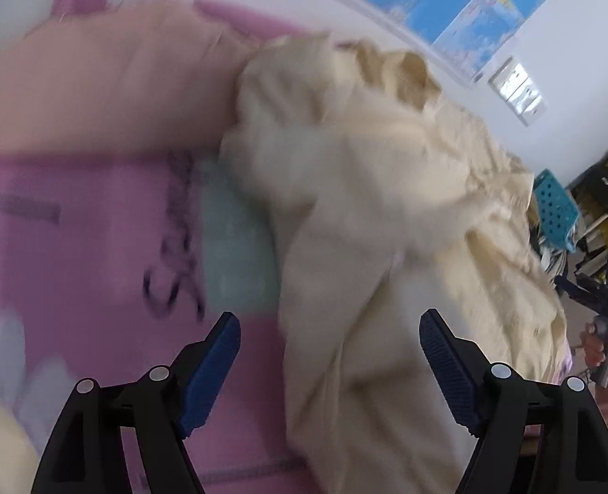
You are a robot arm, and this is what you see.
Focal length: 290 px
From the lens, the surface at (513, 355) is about 20.7 centimeters away.
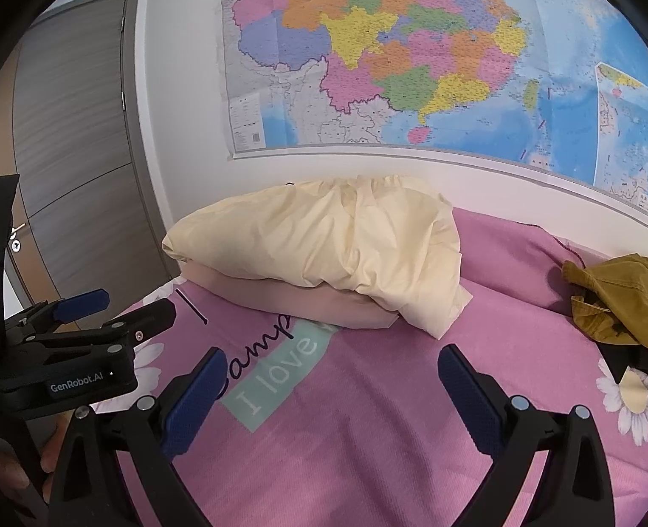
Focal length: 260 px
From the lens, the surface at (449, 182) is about 34.7 centimeters away.
